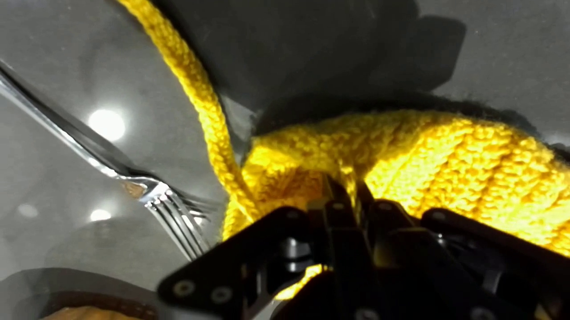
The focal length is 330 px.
The depth of the spot at pixel (535, 253) is 10.0 cm.
The scene depth at the spot at pixel (258, 165) is 17.9 cm.
The depth of the spot at pixel (554, 175) is 17.5 cm.
